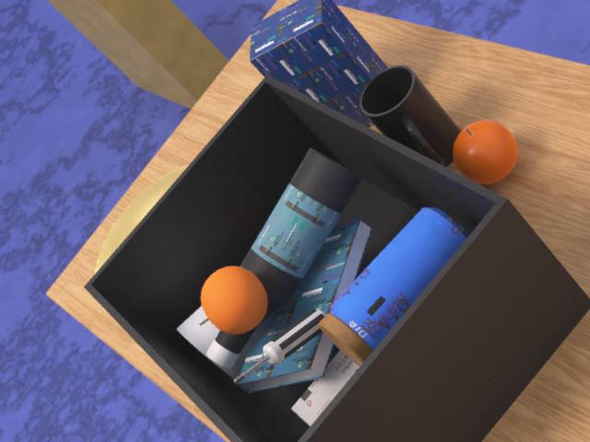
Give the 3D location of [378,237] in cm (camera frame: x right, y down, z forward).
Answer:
(9.0, 1.7, 129.4)

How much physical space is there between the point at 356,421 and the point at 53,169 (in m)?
2.402

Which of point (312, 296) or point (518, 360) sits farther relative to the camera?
point (312, 296)

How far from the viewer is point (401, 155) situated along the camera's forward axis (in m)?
1.094

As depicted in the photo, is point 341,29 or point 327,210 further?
point 341,29

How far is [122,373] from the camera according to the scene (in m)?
2.570

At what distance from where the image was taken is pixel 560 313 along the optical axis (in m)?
1.061

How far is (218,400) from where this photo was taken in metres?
1.171

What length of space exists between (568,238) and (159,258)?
1.429 ft

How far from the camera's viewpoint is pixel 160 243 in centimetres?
128.7

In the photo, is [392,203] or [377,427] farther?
[392,203]

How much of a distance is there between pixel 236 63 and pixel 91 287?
0.522 m

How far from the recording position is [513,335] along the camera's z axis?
1.040 m

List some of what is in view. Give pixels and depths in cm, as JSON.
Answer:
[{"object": "screwdriver", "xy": [289, 341], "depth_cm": 108.0}, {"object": "box", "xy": [316, 54], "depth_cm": 133.0}]

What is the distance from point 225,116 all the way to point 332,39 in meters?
0.331

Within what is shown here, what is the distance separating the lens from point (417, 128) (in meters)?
1.256

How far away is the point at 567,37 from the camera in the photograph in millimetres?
2347

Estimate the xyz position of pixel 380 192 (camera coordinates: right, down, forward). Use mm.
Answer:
(95, -31, 1333)
